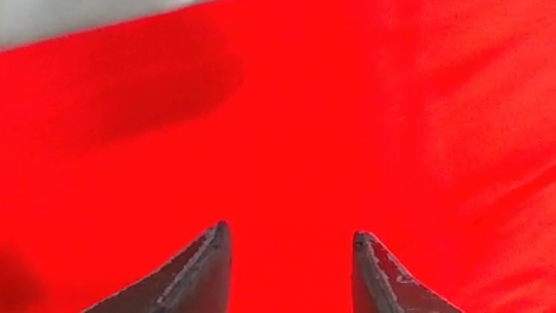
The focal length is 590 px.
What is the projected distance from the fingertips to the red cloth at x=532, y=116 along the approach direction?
Close to 0.128 m.
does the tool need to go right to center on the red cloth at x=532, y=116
Yes
